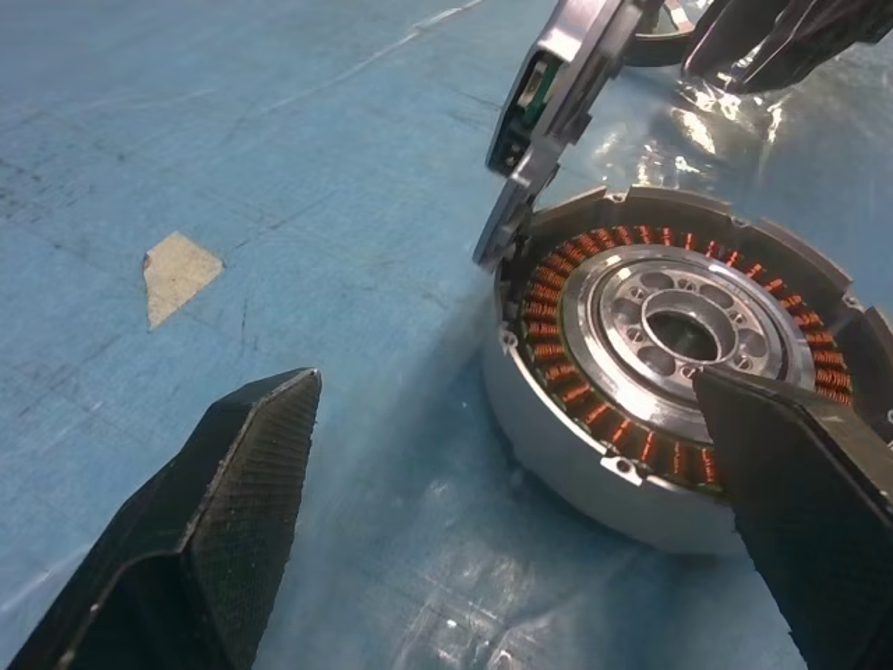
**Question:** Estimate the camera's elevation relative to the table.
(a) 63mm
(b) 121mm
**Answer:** (b) 121mm

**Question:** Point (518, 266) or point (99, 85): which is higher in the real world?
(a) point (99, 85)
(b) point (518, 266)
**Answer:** (b) point (518, 266)

